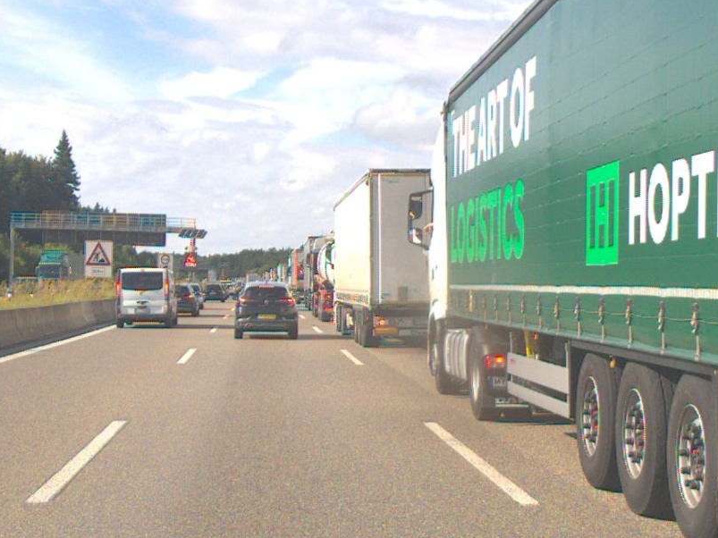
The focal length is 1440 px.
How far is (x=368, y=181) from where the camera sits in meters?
32.8

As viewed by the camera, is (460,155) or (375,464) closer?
(375,464)

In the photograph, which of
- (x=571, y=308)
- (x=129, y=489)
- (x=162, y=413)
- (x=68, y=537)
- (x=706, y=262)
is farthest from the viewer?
(x=162, y=413)

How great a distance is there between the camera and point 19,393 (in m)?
19.9

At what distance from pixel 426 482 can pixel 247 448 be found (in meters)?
2.63

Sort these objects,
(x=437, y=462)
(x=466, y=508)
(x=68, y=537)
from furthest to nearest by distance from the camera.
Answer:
1. (x=437, y=462)
2. (x=466, y=508)
3. (x=68, y=537)

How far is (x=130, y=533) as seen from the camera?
8.96 metres

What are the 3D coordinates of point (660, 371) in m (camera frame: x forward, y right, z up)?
(9.53, 1.97, -0.64)

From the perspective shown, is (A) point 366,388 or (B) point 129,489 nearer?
(B) point 129,489

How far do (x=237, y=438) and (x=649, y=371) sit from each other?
580 centimetres

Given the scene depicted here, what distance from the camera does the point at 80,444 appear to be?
1392cm

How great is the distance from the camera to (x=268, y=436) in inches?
579

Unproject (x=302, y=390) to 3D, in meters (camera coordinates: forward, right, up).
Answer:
(21.11, -0.83, -1.70)

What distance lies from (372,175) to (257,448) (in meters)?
19.3

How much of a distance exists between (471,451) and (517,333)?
5.44ft

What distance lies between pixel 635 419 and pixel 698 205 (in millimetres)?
2117

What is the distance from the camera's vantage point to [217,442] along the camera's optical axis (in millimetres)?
14212

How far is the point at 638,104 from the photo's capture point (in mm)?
9755

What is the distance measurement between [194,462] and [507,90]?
5.07 meters

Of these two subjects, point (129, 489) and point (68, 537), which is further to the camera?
point (129, 489)

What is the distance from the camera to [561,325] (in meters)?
12.2

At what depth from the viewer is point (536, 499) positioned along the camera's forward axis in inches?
413

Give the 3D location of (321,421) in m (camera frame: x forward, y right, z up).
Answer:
(16.46, -0.43, -1.66)
